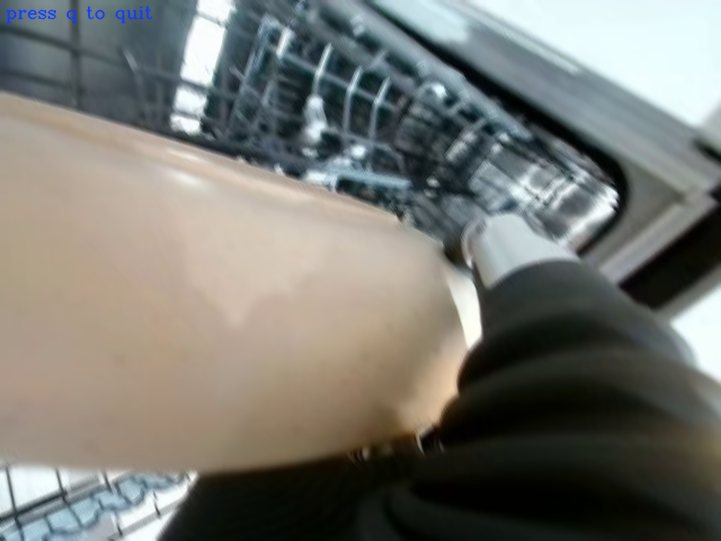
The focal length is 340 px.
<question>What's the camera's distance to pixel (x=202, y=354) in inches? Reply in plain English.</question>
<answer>The depth is 2.7 inches.</answer>
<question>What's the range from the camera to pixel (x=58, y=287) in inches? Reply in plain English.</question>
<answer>It's roughly 2.5 inches from the lens.</answer>
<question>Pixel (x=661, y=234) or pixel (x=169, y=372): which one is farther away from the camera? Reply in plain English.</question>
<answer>My answer is pixel (x=661, y=234).</answer>
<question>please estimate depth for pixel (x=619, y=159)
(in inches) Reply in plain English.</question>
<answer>About 8.2 inches from the camera.</answer>
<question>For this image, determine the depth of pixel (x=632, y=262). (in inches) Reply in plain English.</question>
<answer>About 8.1 inches from the camera.</answer>
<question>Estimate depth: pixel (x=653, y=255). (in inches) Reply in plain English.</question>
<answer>The camera is 7.8 inches from pixel (x=653, y=255).</answer>
